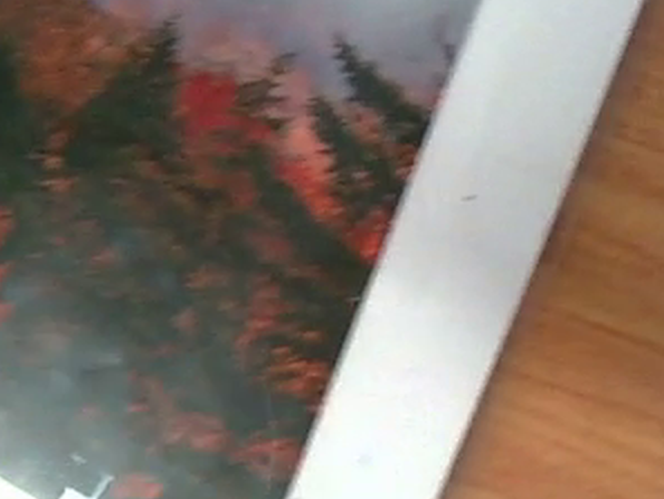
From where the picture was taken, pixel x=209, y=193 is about 16.9 centimetres away.
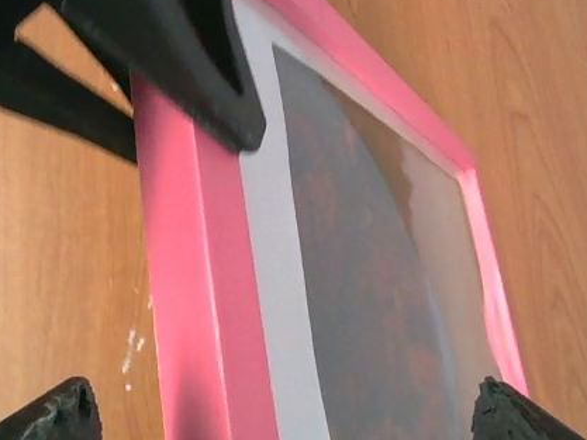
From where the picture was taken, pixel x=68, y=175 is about 42.7 centimetres away.
